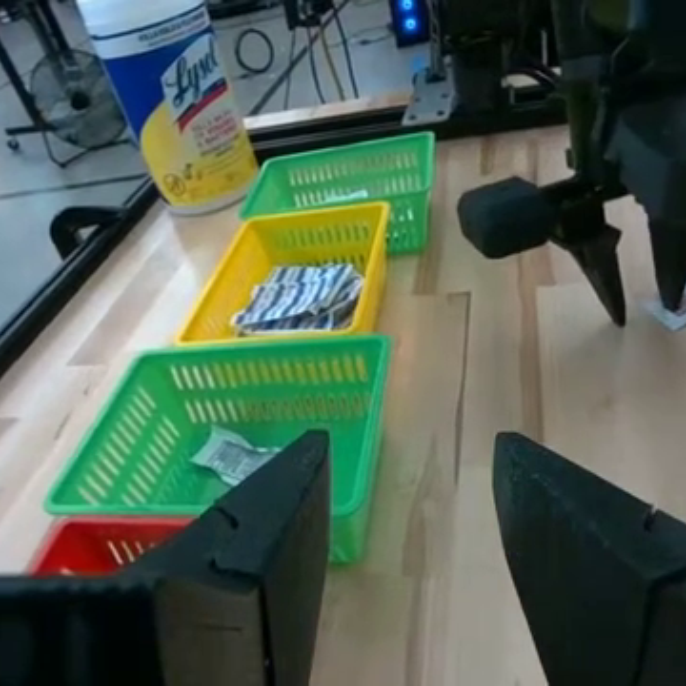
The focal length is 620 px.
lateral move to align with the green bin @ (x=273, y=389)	0.059 m to the left
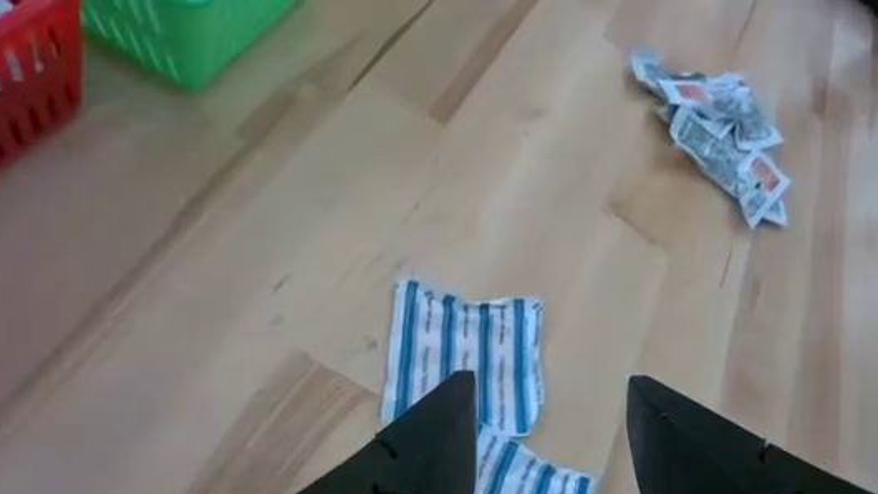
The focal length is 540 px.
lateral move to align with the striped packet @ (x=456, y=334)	0.032 m to the left
